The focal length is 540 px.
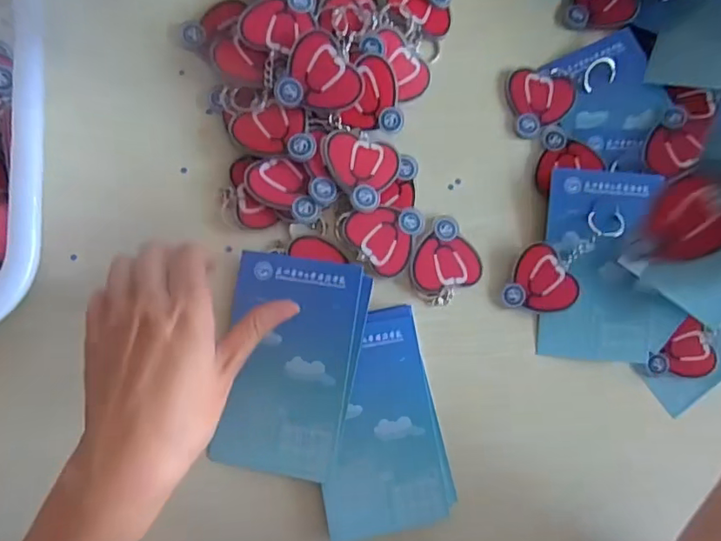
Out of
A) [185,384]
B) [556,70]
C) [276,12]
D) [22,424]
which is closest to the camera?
[185,384]

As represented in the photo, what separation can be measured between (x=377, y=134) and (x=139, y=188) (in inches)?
6.45

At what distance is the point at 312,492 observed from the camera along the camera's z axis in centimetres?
34.9

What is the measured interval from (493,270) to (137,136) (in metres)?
0.259

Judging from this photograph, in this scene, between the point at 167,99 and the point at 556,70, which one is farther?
the point at 556,70

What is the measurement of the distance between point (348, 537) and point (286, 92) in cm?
29.2

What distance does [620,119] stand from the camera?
0.418 meters

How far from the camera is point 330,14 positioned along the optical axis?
395 mm

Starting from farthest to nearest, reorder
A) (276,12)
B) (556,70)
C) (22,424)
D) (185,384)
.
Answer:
(556,70)
(276,12)
(22,424)
(185,384)

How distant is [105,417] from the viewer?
254mm

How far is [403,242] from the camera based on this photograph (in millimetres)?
378

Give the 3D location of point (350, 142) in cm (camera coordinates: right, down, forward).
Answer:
(-0.7, -8.6, 37.9)

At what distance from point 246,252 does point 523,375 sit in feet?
0.705

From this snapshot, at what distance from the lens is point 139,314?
275 mm

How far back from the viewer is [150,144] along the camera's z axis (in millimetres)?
372

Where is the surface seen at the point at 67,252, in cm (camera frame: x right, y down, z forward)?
(-18.5, -1.0, 34.9)

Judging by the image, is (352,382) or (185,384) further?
(352,382)

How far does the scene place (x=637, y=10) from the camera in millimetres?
439

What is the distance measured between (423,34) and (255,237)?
0.643 feet

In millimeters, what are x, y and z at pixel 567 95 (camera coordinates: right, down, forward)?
(157, -131, 421)

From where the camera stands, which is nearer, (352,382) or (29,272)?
(29,272)

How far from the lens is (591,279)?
1.262 feet

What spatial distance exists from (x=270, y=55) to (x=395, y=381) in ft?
0.756
